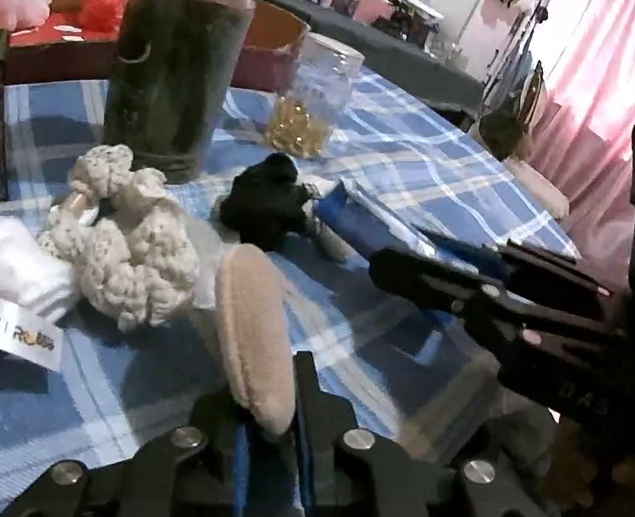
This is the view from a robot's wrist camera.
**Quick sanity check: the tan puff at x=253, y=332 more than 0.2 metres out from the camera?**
No

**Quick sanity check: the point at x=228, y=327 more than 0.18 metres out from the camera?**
No

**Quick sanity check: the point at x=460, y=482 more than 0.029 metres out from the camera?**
Yes

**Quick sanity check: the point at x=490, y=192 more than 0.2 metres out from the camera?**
Yes

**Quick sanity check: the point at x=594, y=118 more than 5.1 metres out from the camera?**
No

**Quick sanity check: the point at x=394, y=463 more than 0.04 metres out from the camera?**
Yes

